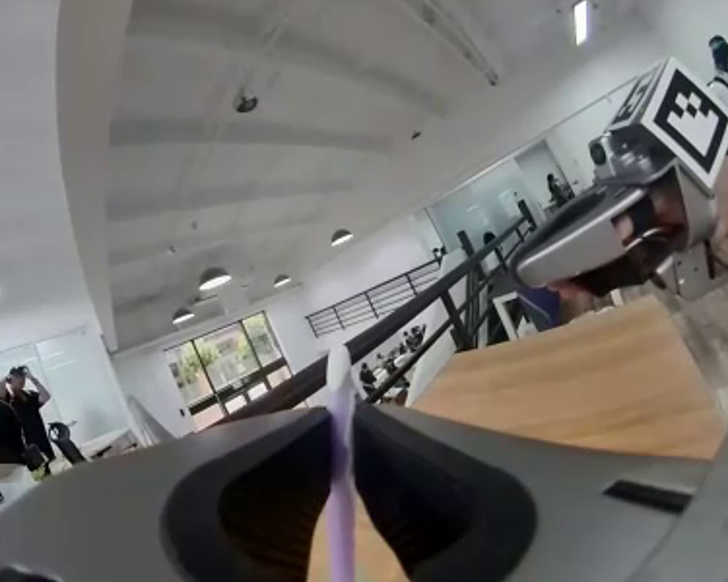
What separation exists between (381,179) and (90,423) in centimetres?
794.5

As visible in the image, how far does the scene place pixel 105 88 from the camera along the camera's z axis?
0.784 meters

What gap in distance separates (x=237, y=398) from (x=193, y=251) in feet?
13.663

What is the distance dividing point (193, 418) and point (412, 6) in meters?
9.249

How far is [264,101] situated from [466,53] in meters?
3.128

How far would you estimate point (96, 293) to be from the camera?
106.82 inches

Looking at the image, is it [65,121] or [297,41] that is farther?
[297,41]

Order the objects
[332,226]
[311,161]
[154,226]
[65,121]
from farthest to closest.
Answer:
[332,226] > [311,161] > [154,226] > [65,121]

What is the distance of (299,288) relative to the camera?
8541 millimetres

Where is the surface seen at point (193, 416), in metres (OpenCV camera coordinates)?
(-4.393, 3.425, 6.689)

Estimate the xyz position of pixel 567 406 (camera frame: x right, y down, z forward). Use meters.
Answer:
(0.536, 0.306, 0.687)

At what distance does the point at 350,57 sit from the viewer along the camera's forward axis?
315.6 cm

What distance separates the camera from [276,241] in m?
7.728

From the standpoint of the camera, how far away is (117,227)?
379.3 cm

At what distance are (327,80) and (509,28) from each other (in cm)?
304.9

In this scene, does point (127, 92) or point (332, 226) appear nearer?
point (127, 92)

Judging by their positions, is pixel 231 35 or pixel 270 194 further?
pixel 270 194

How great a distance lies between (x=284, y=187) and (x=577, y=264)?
615.1cm

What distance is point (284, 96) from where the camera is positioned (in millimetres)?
3392

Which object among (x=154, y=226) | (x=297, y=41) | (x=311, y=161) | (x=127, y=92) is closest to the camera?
(x=127, y=92)

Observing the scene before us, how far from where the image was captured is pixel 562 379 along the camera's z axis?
802 mm

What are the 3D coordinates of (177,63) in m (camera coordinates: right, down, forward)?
(-1.803, -2.276, 2.045)

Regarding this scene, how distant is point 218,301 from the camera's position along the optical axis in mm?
7260
